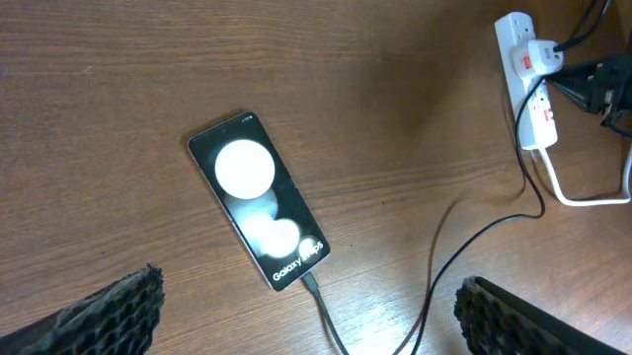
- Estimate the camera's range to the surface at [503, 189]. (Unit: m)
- Roughly 0.461 metres
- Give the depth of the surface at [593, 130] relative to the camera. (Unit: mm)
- Roughly 584 millimetres
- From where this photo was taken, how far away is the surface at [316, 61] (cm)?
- Roughly 35.8 centimetres
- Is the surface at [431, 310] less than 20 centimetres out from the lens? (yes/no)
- No
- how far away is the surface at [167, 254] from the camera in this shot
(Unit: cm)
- Roughly 27.5 centimetres
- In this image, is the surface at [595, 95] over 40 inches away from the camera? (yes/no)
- No
